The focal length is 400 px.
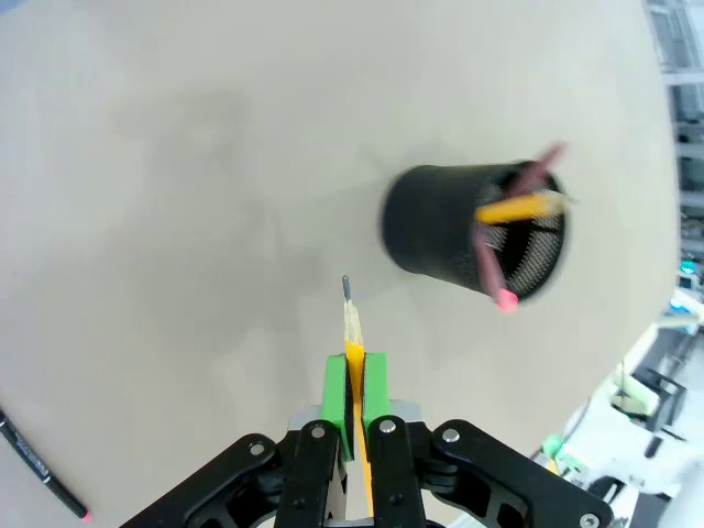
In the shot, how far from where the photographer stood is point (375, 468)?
9.0 cm

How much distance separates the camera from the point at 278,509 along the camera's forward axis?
0.079 m

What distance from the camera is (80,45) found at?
17.0 centimetres

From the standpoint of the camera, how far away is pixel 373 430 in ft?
0.343

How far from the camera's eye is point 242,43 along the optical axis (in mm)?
213

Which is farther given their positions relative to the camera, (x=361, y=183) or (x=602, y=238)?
(x=602, y=238)

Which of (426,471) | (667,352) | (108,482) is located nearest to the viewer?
(426,471)

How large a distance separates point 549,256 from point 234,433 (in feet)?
0.812

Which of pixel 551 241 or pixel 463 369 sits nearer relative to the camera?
pixel 551 241

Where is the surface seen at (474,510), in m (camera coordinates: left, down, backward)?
(-0.034, 0.067, -0.095)

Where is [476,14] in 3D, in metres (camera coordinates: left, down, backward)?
(-0.102, -0.215, -0.277)

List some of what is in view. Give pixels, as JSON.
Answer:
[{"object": "black mesh holder", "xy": [451, 226]}, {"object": "pencil", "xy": [352, 323]}]

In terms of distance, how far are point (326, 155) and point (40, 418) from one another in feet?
0.884

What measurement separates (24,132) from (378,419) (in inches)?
9.64

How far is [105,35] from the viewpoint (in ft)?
0.575

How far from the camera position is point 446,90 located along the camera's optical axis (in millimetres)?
280

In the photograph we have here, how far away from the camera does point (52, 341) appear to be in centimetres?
19.8

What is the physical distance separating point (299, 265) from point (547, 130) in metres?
0.266
